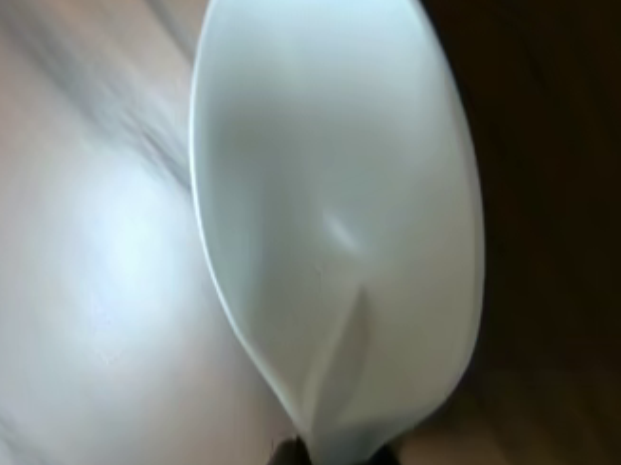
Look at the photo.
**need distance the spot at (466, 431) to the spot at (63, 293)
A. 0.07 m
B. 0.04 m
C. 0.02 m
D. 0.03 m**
A

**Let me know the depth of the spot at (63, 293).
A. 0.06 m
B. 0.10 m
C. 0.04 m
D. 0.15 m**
B

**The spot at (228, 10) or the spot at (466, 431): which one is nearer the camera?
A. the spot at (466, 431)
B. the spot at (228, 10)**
B

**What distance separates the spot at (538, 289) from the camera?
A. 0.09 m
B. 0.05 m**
A

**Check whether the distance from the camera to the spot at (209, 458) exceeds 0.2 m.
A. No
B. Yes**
A

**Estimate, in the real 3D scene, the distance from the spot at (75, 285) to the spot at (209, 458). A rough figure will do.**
0.04 m.

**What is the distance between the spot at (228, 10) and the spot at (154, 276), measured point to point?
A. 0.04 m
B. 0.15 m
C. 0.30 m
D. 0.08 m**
A

